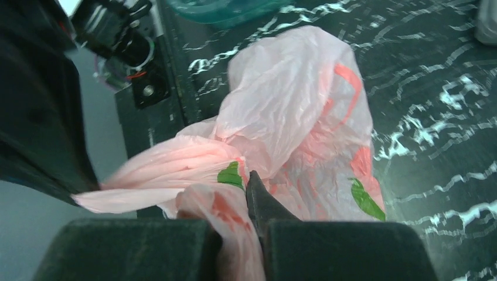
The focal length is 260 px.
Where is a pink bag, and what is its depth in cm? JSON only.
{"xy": [289, 131], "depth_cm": 17.7}
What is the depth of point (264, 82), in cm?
17.4
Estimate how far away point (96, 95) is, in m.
0.492
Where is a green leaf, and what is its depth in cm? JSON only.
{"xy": [228, 177], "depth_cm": 12.4}
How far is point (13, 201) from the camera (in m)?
0.512
